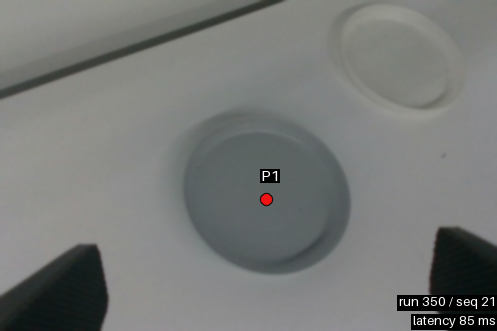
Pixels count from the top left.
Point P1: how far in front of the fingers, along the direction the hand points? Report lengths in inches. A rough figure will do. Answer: Approx. 12 inches.
